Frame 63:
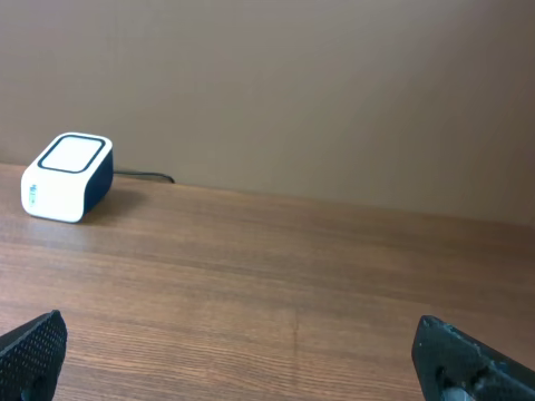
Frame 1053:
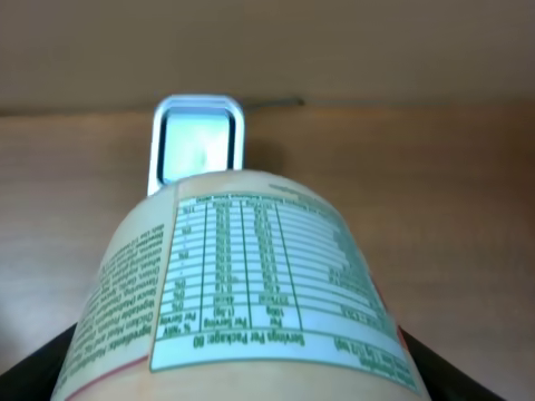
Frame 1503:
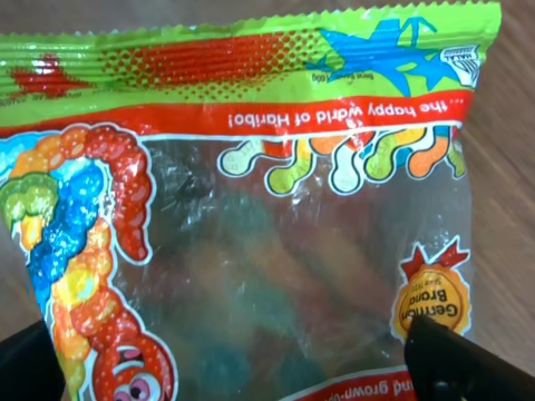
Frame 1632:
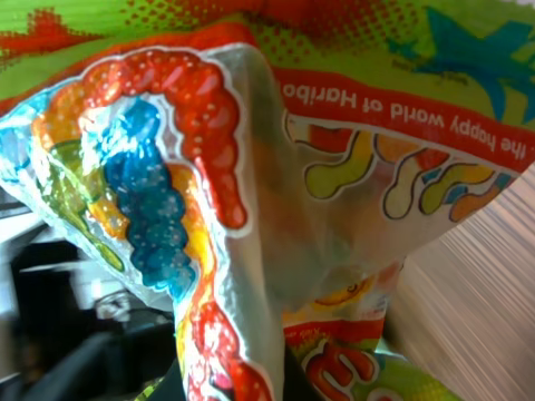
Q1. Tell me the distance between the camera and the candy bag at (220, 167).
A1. Around 6.2 centimeters

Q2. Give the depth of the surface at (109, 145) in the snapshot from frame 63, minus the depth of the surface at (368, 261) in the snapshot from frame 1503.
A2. 42.4 centimeters

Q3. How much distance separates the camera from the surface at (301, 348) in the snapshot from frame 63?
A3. Around 33.7 centimeters

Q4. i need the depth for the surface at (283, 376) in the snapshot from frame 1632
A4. Around 6.1 centimeters

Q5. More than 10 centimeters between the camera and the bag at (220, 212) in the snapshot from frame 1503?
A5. No

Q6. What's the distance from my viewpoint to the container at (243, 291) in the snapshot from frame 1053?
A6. Around 5.9 centimeters

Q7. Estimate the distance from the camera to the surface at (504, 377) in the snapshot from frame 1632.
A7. Around 15.2 centimeters

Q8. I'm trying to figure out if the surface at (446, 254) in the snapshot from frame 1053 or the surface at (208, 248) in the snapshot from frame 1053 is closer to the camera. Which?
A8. The surface at (208, 248) in the snapshot from frame 1053

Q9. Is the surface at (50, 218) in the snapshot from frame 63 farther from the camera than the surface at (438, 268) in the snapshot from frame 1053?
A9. Yes

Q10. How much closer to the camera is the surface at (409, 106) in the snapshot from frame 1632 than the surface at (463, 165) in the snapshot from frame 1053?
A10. 35.7 centimeters

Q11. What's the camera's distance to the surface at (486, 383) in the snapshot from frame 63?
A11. Around 7.1 centimeters

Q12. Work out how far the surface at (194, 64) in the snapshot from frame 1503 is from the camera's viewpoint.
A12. Around 9.0 centimeters

